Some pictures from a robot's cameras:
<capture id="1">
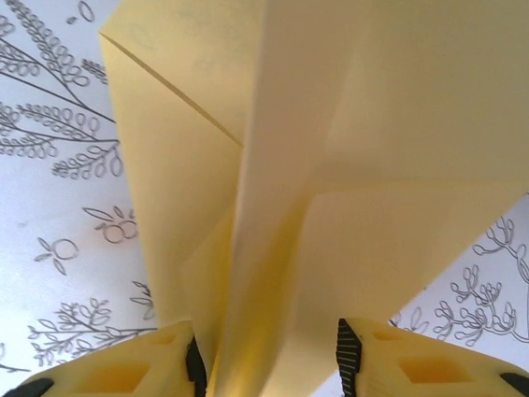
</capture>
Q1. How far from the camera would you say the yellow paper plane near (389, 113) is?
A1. 11.0 centimetres.

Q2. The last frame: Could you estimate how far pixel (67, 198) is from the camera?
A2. 9.3 centimetres.

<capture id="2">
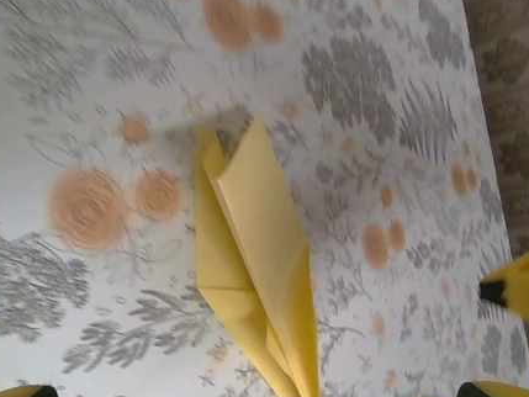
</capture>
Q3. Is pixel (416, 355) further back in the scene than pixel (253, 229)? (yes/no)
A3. Yes.

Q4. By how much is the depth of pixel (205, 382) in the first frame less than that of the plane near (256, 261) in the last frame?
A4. 18.6 centimetres.

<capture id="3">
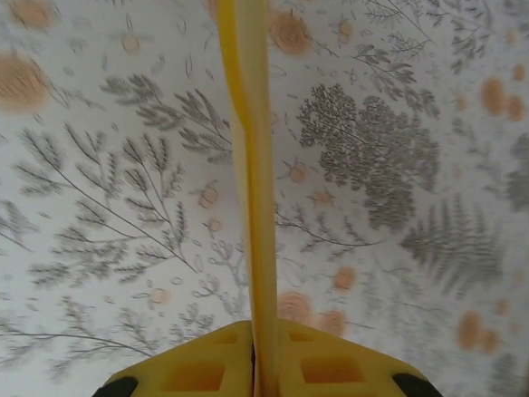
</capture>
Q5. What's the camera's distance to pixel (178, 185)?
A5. 21.7 centimetres.

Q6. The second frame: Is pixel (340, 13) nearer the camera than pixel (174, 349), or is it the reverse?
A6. Pixel (174, 349).

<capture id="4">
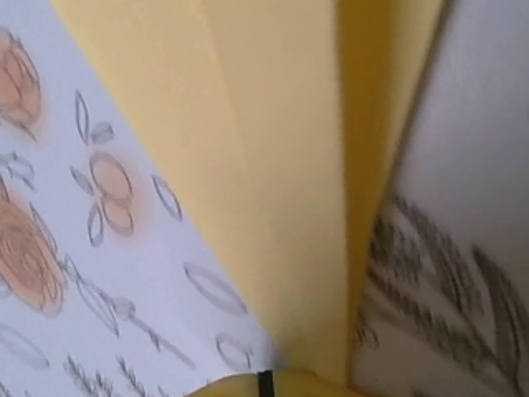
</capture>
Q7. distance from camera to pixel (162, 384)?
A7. 11.6 centimetres.

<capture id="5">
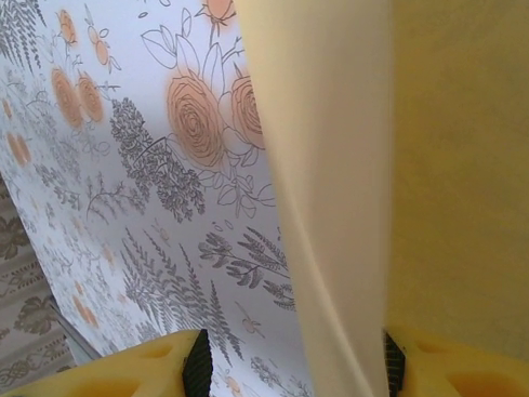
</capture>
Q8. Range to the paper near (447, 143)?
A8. 9.9 centimetres.

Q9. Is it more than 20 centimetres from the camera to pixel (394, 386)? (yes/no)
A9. No.

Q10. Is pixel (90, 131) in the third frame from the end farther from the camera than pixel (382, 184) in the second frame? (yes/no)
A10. No.

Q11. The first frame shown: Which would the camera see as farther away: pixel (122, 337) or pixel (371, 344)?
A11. Pixel (122, 337).

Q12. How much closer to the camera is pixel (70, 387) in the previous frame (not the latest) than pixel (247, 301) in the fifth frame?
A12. 6.4 centimetres.

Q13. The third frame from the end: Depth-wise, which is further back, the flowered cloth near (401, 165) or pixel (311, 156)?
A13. The flowered cloth near (401, 165).

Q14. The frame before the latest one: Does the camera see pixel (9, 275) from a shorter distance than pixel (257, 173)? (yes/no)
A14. No.

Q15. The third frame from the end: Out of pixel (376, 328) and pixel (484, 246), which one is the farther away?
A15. Pixel (484, 246).

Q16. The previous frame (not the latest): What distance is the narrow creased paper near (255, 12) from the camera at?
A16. 6.7 centimetres.

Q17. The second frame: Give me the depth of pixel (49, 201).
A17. 22.1 centimetres.

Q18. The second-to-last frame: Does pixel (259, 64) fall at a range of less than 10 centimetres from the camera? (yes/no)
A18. Yes.

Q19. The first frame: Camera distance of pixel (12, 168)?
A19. 8.9 centimetres.

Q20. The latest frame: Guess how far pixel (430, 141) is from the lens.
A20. 10.1 centimetres.

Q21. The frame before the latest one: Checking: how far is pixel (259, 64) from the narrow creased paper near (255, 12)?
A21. 0.6 centimetres.

